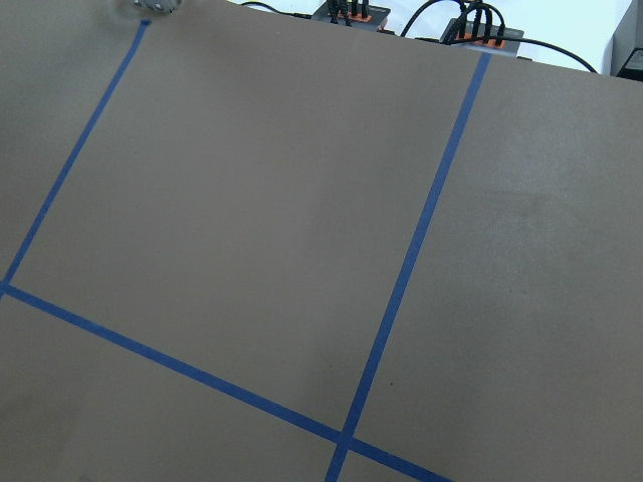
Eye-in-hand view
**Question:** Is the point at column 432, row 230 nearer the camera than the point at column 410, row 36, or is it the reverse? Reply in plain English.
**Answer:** From the camera's viewpoint, the closer of the point at column 432, row 230 and the point at column 410, row 36 is the point at column 432, row 230.

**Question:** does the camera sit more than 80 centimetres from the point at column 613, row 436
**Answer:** No

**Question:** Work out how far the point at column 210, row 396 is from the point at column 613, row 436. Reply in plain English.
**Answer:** The actual distance between the point at column 210, row 396 and the point at column 613, row 436 is close to 33.2 centimetres.

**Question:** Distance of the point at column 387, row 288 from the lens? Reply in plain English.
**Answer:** Measured from the camera, the point at column 387, row 288 is 42.2 centimetres away.

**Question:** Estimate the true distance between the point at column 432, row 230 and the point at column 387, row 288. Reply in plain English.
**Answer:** The real-world distance between the point at column 432, row 230 and the point at column 387, row 288 is approximately 6.9 centimetres.

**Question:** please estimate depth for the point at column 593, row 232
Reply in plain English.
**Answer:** In camera coordinates, the point at column 593, row 232 has a depth of 40.4 centimetres.

